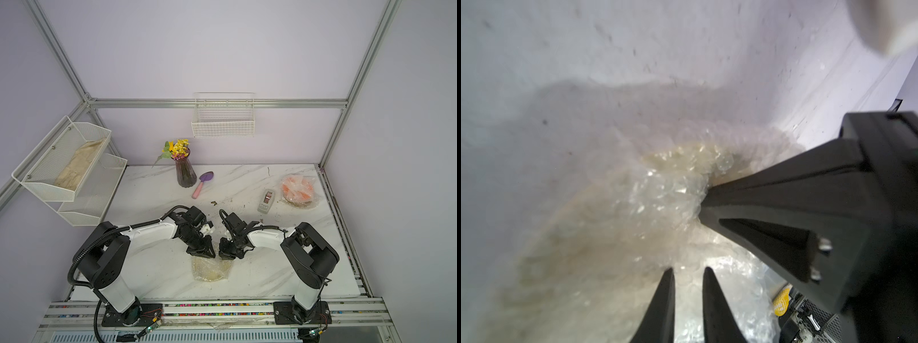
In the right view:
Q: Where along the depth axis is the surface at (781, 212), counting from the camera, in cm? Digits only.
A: 7.6
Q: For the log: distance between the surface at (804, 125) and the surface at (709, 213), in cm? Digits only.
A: 12.3
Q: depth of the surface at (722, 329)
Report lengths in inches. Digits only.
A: 2.4
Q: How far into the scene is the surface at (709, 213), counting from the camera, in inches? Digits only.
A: 4.3
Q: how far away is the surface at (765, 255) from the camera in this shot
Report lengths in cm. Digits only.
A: 10.6
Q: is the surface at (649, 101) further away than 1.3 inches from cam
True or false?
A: True.
